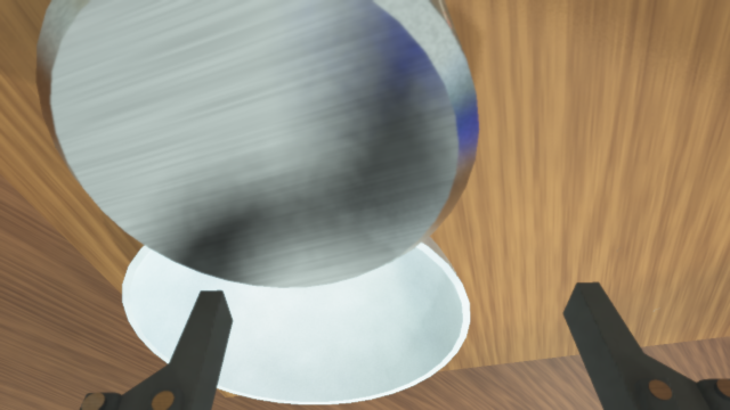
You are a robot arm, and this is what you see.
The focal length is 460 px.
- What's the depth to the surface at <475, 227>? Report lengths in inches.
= 9.5
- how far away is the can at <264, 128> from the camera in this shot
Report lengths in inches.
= 2.8
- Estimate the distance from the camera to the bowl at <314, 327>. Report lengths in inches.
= 10.7
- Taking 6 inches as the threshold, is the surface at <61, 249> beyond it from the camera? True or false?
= true
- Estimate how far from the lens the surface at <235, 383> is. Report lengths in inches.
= 9.9
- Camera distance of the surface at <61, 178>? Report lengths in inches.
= 8.7
